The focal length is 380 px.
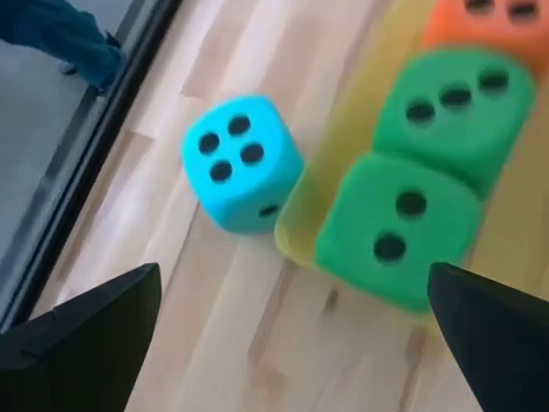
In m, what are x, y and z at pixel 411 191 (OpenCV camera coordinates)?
(0.076, -0.008, 0.215)

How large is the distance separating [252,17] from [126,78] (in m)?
0.149

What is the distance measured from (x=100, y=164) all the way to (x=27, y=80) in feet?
6.363

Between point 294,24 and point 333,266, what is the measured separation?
0.271 meters

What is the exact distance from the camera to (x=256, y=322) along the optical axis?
31.0 centimetres

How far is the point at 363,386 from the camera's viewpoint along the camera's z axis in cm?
27.4

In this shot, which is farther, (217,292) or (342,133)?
(217,292)

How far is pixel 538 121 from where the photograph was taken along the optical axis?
0.951 feet

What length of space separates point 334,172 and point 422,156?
6.3 centimetres

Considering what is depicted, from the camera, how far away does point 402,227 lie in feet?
0.693

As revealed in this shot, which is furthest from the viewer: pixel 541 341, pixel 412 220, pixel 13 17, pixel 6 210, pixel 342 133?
pixel 6 210

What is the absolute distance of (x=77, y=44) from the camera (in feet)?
4.595

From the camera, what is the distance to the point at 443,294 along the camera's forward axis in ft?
0.332

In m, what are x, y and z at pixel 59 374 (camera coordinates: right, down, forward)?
(-0.035, 0.028, 0.061)

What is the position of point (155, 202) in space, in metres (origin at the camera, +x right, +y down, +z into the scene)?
(-0.117, -0.003, 0.372)

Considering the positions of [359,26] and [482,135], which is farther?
[359,26]

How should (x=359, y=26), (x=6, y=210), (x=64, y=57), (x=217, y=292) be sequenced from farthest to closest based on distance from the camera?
(x=6, y=210), (x=64, y=57), (x=359, y=26), (x=217, y=292)

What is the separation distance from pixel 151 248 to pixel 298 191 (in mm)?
172

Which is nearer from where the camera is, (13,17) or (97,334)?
(97,334)

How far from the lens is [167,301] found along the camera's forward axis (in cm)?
33.9

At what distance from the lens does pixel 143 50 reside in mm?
414

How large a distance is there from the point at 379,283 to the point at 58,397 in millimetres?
175

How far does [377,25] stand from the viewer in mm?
355
